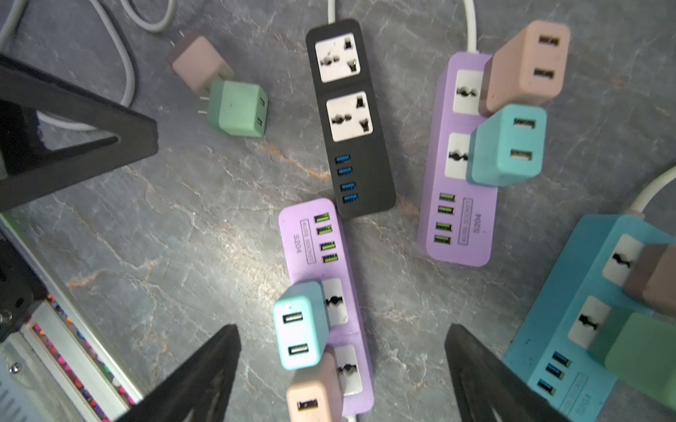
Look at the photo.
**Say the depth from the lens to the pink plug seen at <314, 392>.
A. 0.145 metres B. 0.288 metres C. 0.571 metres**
A

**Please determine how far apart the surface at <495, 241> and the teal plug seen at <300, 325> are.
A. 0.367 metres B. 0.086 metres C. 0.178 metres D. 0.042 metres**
C

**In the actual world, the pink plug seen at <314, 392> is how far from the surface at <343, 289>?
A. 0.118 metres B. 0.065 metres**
B

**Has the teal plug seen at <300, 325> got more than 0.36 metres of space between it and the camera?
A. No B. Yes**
A

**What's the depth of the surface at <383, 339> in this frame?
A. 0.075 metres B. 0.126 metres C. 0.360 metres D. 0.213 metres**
D

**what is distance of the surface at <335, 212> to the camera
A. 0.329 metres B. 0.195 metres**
B

